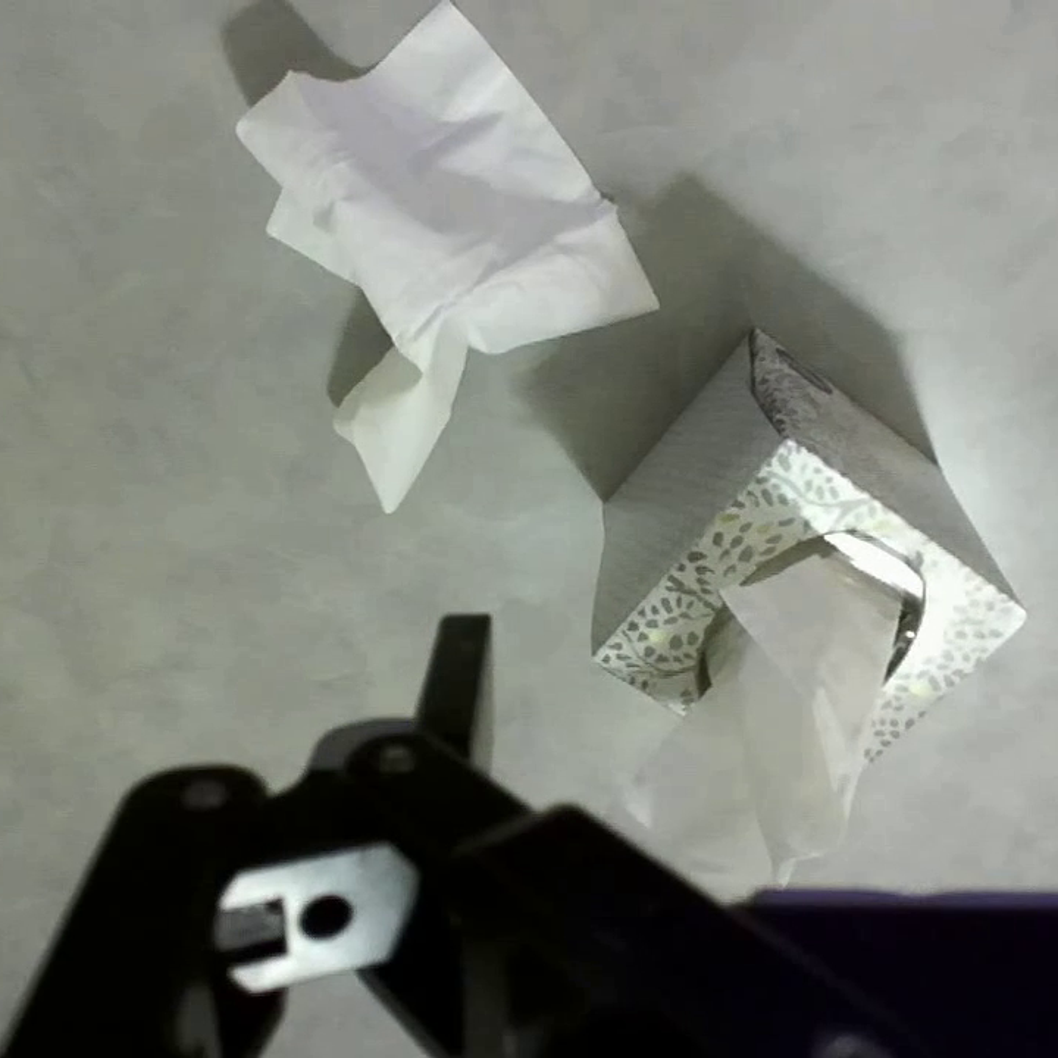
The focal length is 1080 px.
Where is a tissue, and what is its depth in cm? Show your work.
Pixel: (444, 207)
Edge pixels: (285, 78), (495, 353)
Apparent span = sqrt((495 - 285)**2 + (353 - 78)**2) = 346 px
Actual span ~ 12.6 cm
Distance = focal length * actual span / apparent span = 1080 * 12.6 / 346 = 39.3 cm
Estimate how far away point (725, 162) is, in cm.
44.0
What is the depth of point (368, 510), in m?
0.525
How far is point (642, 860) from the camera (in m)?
0.092
